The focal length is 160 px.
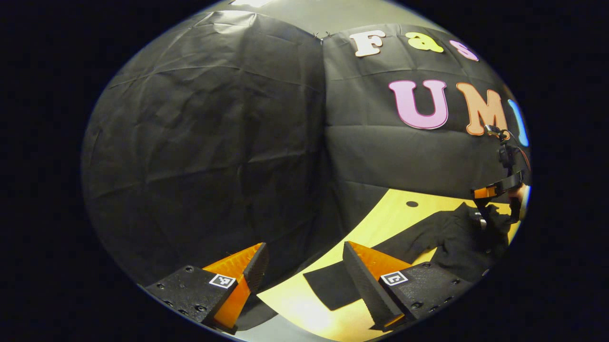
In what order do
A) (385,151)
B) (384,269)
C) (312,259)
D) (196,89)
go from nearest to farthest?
(384,269)
(196,89)
(385,151)
(312,259)

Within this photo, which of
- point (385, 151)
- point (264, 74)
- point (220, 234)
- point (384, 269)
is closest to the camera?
point (384, 269)

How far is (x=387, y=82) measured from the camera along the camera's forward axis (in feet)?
1.915

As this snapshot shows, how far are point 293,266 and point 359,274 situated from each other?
0.805 meters

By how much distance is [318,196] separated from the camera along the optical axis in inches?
33.35

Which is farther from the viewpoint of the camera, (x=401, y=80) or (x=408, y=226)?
(x=401, y=80)

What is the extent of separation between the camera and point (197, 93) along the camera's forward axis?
0.966 ft

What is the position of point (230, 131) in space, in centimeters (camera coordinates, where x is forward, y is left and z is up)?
(40.9, 22.8, 14.5)

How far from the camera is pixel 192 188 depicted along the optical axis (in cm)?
32.8

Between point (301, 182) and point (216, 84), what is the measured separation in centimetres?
58.3

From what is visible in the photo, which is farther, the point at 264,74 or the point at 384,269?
the point at 264,74

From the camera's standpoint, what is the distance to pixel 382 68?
568 mm

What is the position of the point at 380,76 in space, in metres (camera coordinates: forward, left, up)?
(0.597, -0.426, 0.611)

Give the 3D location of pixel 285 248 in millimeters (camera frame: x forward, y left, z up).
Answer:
(634, 92, -411)

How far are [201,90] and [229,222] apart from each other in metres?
0.474

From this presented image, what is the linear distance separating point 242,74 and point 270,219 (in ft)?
2.085

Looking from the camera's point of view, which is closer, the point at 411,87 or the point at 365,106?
the point at 411,87

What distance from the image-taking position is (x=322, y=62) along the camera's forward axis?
791 millimetres

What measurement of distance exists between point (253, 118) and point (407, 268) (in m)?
0.556

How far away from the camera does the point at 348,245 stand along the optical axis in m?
0.120

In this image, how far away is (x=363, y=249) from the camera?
0.353ft

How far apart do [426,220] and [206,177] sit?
0.690m

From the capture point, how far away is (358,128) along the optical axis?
0.758 metres
